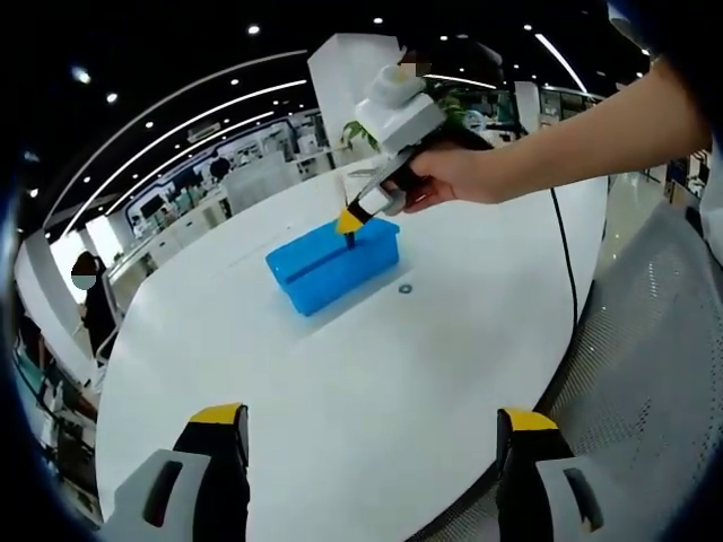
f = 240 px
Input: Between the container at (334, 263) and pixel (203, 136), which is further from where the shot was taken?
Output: Pixel (203, 136).
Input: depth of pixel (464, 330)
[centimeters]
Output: 22.6 cm.
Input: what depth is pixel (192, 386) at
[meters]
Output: 0.234 m.
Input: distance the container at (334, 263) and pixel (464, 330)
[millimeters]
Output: 163 mm.
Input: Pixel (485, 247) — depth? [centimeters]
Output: 32.4 cm.
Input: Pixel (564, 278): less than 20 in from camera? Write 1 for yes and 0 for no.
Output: 1
